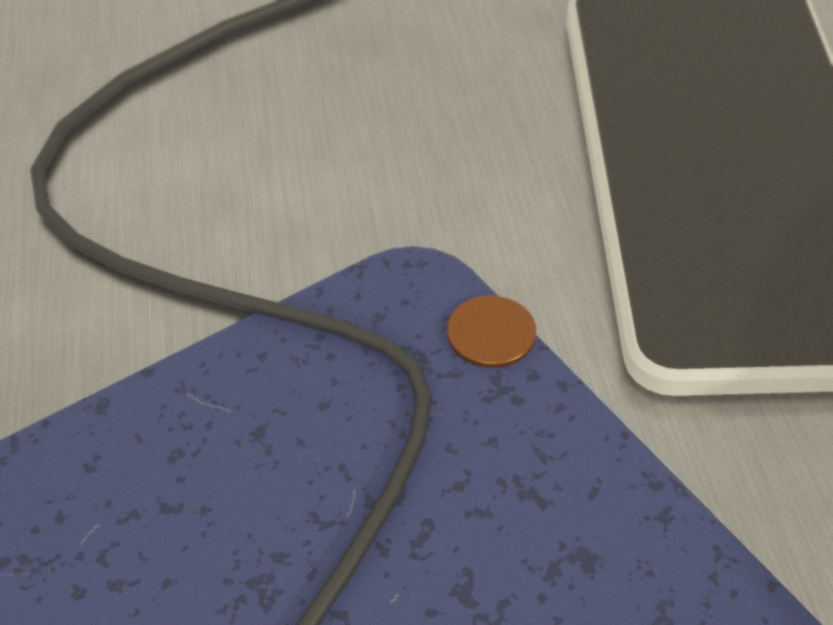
What is the distance between the spot at (632, 582) and the coin near (491, 332), measured point to point? Round it.
Answer:
0.07 meters
How far away from the viewer does the spot at (619, 101) sit? Round it.
Answer:
0.31 meters
The spot at (753, 167) and the spot at (636, 233): distance? Round it.
Answer:
0.04 meters
I'm trying to figure out if the spot at (632, 582) or the coin near (491, 332) is closer to the camera. Which?
Answer:
the spot at (632, 582)
Estimate depth: the spot at (232, 466). Round it.
Answer:
0.25 meters
